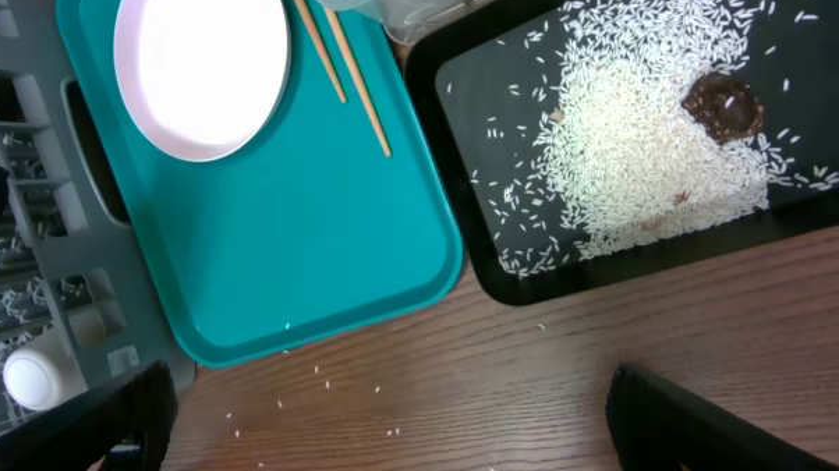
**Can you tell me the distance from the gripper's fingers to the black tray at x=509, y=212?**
Distance is 247 mm.

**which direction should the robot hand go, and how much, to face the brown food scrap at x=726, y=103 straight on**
199 mm right and 23 mm up, then it's aligned.

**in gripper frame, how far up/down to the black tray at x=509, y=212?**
For the arm to point straight at the black tray at x=509, y=212, its up/down shift in the end effector's frame is 59 mm down.

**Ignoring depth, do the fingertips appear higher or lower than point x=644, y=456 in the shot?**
In the shot, the fingertips appear higher than point x=644, y=456.

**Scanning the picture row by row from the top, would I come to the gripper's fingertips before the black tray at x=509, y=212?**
No.

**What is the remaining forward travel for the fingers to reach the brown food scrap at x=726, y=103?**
Estimated 200 mm.

